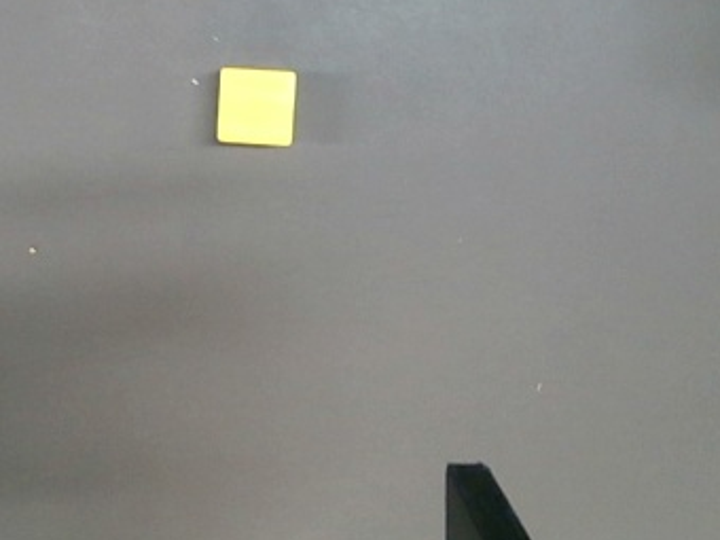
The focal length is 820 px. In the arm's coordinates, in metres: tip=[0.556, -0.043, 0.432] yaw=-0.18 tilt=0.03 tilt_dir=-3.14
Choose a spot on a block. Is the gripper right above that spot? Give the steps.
Block: at (257, 104)
Where the gripper would land: (255, 193)
Error right in the picture ≈ 0.002 m
Error up in the picture ≈ 0.064 m
Picture right, in the arm's axes = (cos(yaw), sin(yaw)) = (cos(-0.18), sin(-0.18)) = (0.984, -0.179)
Picture up, in the arm's axes = (-sin(yaw), cos(yaw)) = (0.179, 0.984)
Move = error right × picture right + error up × picture up = 0.002 × (0.984, -0.179) + 0.064 × (0.179, 0.984) = (0.013, 0.063) m
New position = tip + move = (0.556, -0.043) + (0.013, 0.063) = (0.569, 0.020) m
Length of the move = √(0.013² + 0.063²) = 0.064 m
Lined up (within 0.02 m)? 0.064 ≥ 0.02, so no
